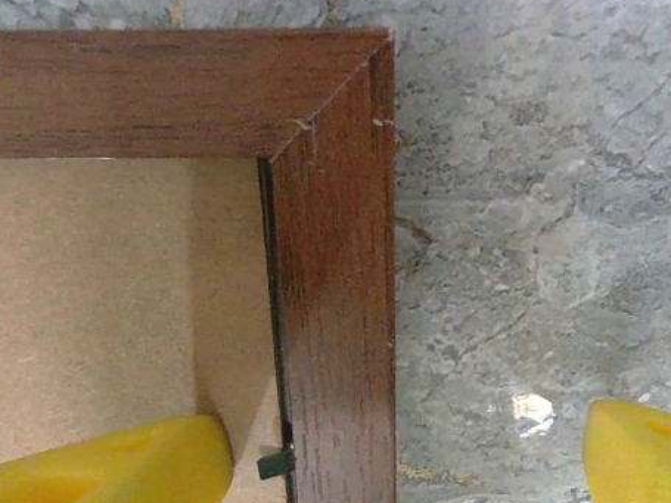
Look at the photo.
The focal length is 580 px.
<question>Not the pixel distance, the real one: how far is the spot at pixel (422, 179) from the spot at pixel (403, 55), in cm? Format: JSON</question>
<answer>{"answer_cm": 1.8}</answer>
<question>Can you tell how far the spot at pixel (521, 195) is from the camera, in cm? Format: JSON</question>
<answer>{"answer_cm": 8.6}</answer>
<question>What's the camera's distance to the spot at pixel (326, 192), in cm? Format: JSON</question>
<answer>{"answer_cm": 7.4}</answer>
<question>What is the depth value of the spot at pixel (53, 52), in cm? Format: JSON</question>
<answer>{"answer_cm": 6.8}</answer>
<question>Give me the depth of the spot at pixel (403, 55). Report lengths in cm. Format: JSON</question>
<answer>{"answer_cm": 7.9}</answer>
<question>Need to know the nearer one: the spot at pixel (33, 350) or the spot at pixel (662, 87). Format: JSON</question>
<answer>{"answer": "spot at pixel (662, 87)"}</answer>
